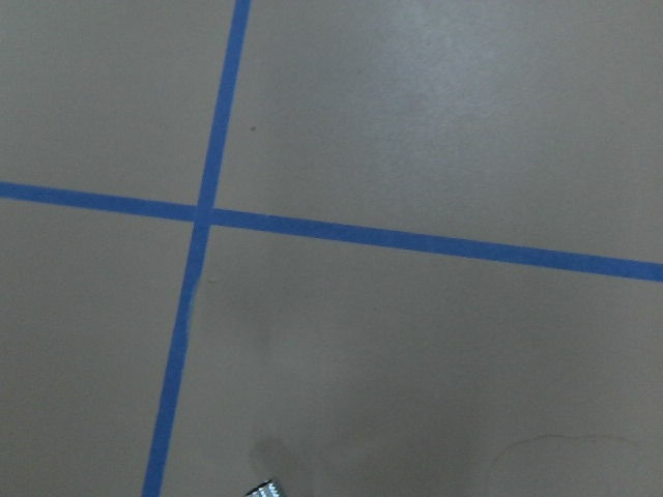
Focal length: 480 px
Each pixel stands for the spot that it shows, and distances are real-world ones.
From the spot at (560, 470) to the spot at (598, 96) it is 215 mm.
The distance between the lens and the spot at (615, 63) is 288 mm.
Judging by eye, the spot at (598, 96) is 285 mm from the camera.
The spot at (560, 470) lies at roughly 255 mm from the camera.
